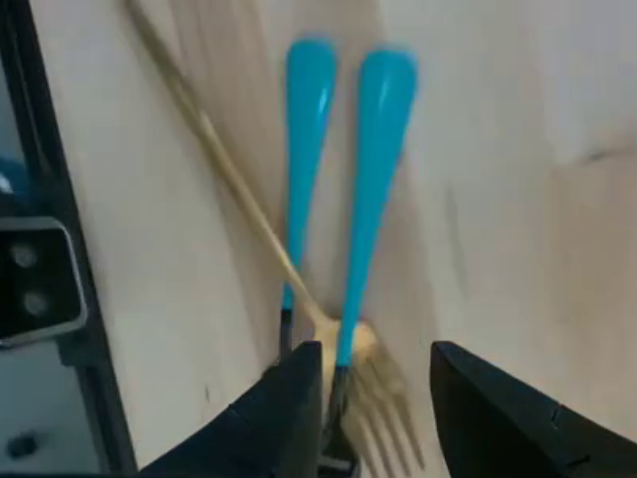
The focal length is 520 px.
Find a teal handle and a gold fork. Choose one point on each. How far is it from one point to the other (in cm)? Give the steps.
Teal handle: at (312, 63), depth ≈ 18.1 cm
Gold fork: at (379, 392), depth ≈ 19.1 cm
Offset across the image ≈ 12.0 cm
Depth offset = 19.1 - 18.1 = 1.0 cm
Distance = √(offset across the image² + depth offset²) = √(12.0² + 1.0²) = 12.0 cm
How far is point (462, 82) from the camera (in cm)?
17.2
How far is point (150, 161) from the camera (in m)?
0.20
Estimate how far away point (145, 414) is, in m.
0.22
